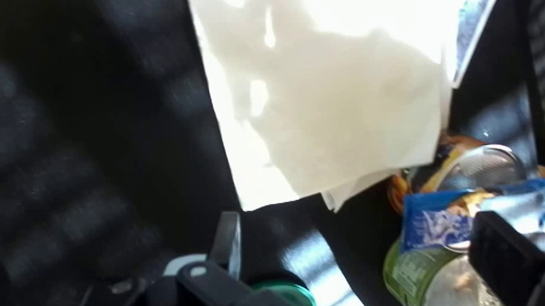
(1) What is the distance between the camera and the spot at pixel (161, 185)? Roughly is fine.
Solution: It's 0.32 meters away.
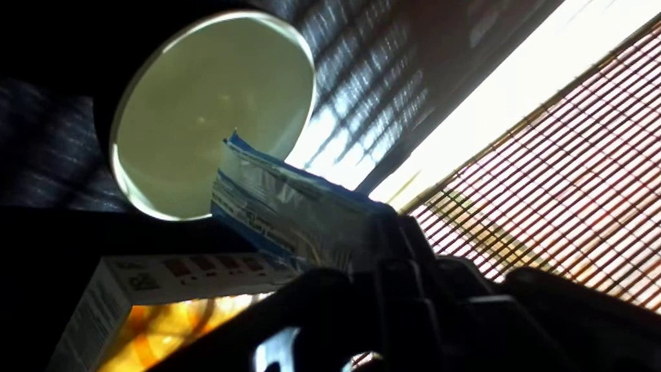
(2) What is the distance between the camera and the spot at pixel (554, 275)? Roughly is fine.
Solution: It's 0.12 meters away.
